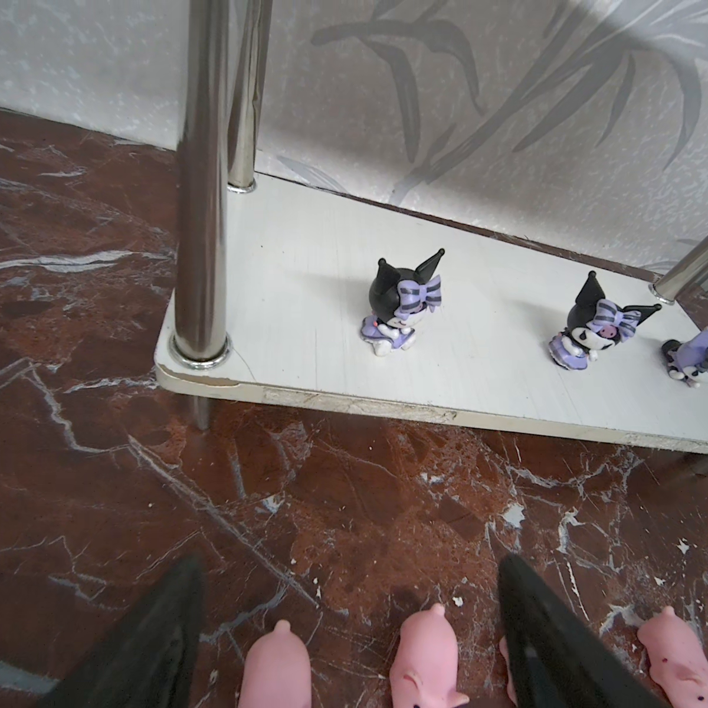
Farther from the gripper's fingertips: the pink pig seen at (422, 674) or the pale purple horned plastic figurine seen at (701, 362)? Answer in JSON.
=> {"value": "pale purple horned plastic figurine"}
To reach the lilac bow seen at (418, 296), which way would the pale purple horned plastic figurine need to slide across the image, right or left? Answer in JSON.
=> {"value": "left"}
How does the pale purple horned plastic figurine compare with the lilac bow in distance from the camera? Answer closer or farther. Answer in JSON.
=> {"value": "farther"}
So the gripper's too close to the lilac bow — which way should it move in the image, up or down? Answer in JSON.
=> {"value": "down"}
